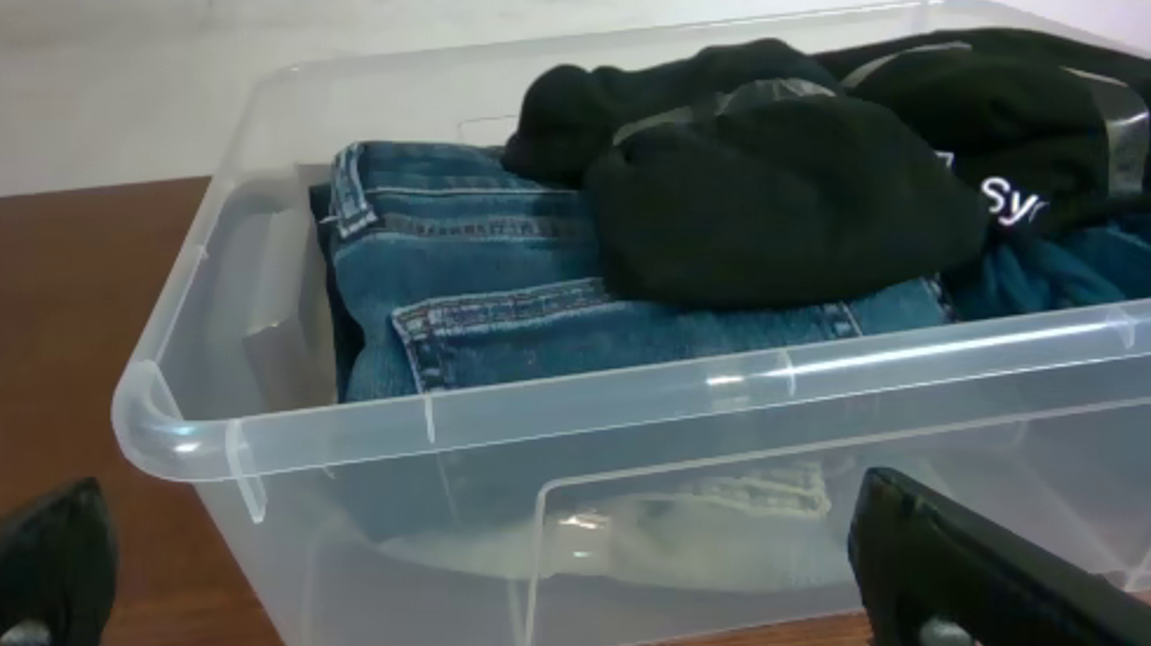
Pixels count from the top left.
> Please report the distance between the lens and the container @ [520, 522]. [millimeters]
208 millimeters
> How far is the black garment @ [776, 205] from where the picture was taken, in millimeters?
239 millimeters
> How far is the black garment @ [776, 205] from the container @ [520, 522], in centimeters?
12 centimeters
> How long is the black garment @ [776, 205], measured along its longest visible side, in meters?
0.11 meters
